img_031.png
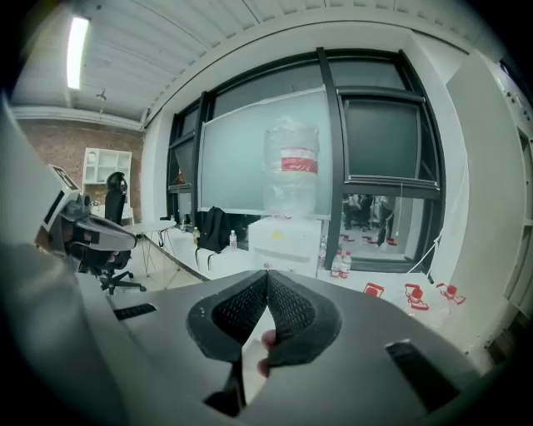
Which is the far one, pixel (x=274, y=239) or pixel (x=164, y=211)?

Pixel (x=164, y=211).

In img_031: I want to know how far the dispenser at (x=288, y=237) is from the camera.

Approx. 0.47 metres.

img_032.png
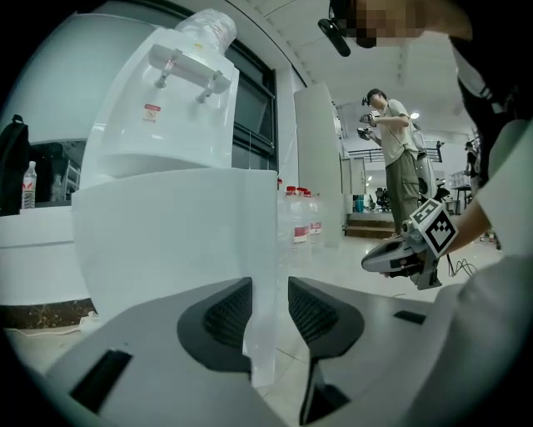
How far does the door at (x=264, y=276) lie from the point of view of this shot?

Approx. 0.11 metres.

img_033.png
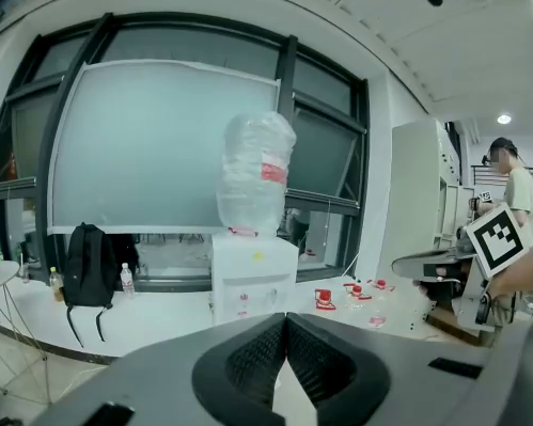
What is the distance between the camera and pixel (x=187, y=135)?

Approx. 0.99 metres.

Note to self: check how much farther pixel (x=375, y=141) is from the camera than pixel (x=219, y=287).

Approx. 0.83 metres.

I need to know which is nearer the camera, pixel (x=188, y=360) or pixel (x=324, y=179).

Pixel (x=188, y=360).

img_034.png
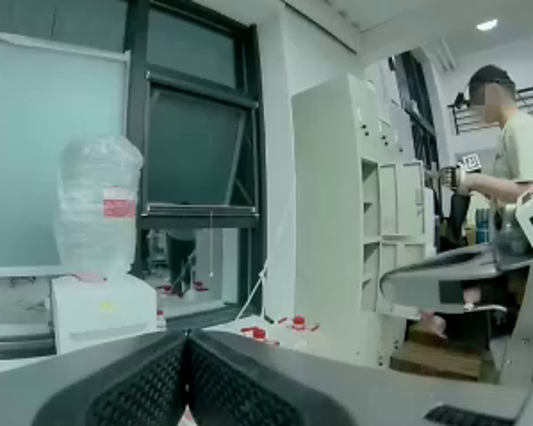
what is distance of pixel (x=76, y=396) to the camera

Approx. 0.05 metres.

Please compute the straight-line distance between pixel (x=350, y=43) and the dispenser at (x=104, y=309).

Approx. 2.94 metres.

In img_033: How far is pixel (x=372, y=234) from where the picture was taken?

Approx. 1.27 metres.

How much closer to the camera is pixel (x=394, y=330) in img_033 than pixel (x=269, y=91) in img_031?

0.25 metres.

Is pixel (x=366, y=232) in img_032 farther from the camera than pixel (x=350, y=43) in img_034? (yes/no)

No.

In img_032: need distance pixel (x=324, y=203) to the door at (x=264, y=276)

Approx. 1.15 metres.

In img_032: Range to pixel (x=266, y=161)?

Approx. 1.46 metres.

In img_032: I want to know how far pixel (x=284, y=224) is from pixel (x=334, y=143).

Approx. 1.02 metres.

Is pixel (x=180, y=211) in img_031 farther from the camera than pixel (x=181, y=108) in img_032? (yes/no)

Yes.

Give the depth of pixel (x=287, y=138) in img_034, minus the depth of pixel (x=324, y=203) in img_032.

0.62 metres.

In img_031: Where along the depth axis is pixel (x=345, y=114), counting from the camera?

Approx. 0.78 metres.

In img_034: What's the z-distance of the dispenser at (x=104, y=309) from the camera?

Approx. 0.64 metres.

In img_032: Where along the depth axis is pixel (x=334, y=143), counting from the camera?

Approx. 1.03 metres.

